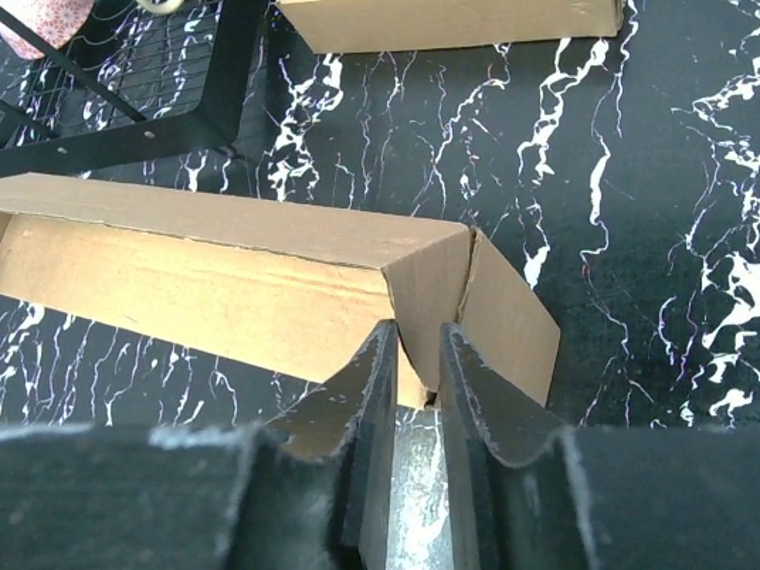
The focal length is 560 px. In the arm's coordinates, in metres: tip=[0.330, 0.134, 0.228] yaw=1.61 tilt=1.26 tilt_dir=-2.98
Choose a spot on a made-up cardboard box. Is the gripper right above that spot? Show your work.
Made-up cardboard box: pixel (278, 285)
Going straight down, the gripper lands at: (426, 340)
Offset right in the picture ~ -0.067 m
Offset up in the picture ~ 0.031 m
Picture right, in the arm's axes = (cos(yaw), sin(yaw)) = (cos(1.61), sin(1.61)) = (-0.039, 0.999)
Picture up, in the arm's axes = (-sin(yaw), cos(yaw)) = (-0.999, -0.039)
Move = offset right * picture right + offset up * picture up = -0.067 * (-0.039, 0.999) + 0.031 * (-0.999, -0.039) = (-0.028, -0.068) m
Goal = tip + move = (0.330, 0.134) + (-0.028, -0.068) = (0.302, 0.066) m
Length of the move = sqrt((-0.028)**2 + (-0.068)**2) = 0.074 m
Lined up (within 0.02 m)? 0.074 >= 0.02, so no
